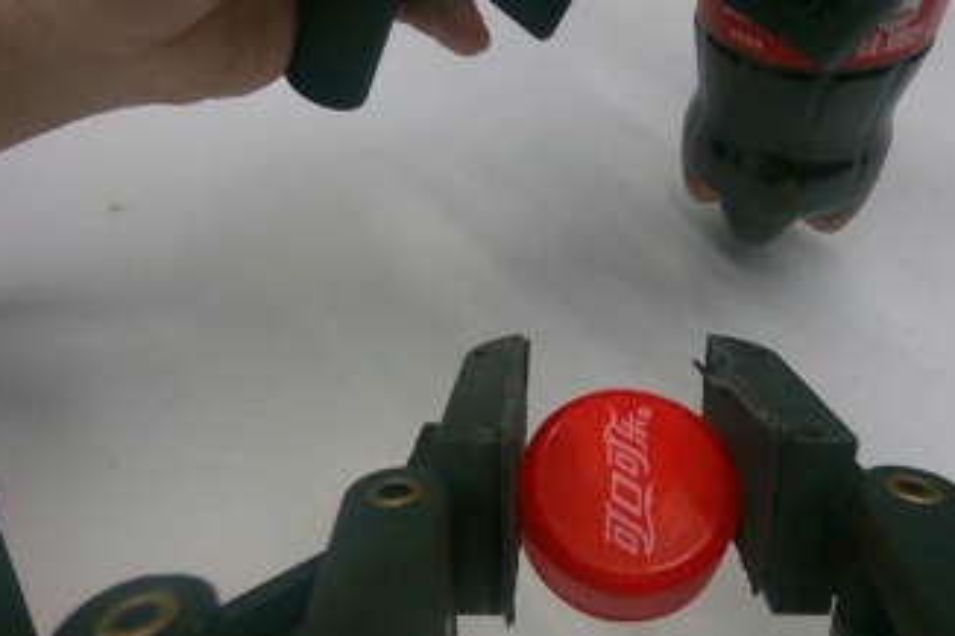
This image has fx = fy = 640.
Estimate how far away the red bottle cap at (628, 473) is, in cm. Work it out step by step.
Real size ≈ 3.0 cm
Opposite edges: (628, 391), (628, 619)
Size in the image = 619 − 391 = 228 px
Distance from the camera = focal length × real size / size in the image = 640 × 3.0 / 228 = 8.4 cm
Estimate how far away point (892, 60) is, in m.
0.15
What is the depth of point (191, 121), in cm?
31.4
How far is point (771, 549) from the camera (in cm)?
7.8
